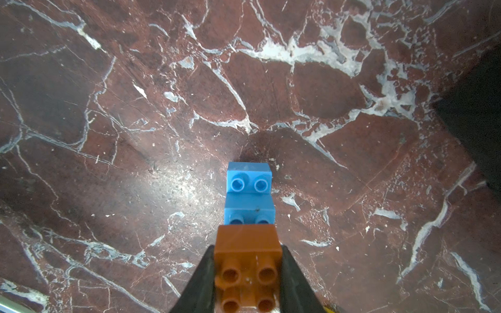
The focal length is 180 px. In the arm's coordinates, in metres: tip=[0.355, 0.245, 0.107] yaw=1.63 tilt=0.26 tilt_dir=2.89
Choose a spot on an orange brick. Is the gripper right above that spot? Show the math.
Orange brick: pixel (248, 249)
Going straight down, the gripper lands at: (247, 254)
Offset right in the picture: about -0.001 m
Offset up in the picture: about 0.014 m
Picture right, in the arm's axes = (cos(yaw), sin(yaw)) = (cos(1.63), sin(1.63)) = (-0.059, 0.998)
Picture up, in the arm's axes = (-sin(yaw), cos(yaw)) = (-0.998, -0.059)
Move = offset right * picture right + offset up * picture up = -0.001 * (-0.059, 0.998) + 0.014 * (-0.998, -0.059) = (-0.014, -0.002) m
New position = tip + move = (0.355, 0.245) + (-0.014, -0.002) = (0.341, 0.243) m
Length of the move = sqrt((-0.014)^2 + (-0.002)^2) = 0.014 m
Lined up (within 0.02 m)? 0.014 < 0.02, so yes
